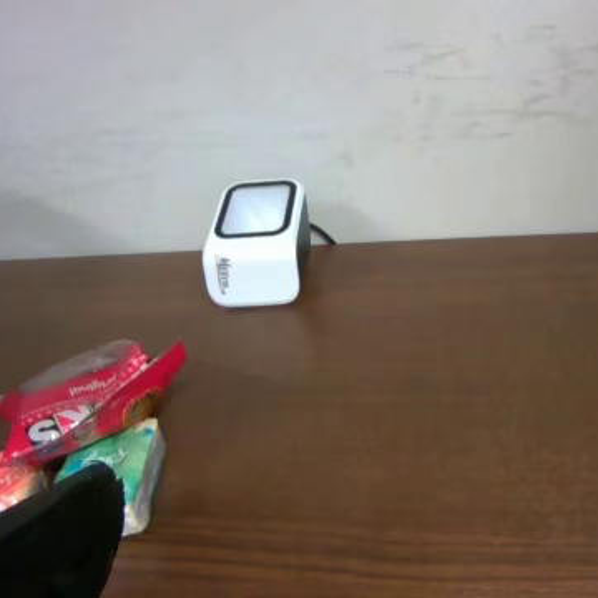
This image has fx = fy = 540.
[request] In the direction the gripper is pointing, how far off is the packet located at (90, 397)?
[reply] Something like 20.5 centimetres.
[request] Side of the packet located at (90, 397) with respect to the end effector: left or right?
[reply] Hmm, left.
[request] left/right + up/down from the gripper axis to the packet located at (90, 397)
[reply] Move 18.1 centimetres to the left and 12.5 centimetres down.
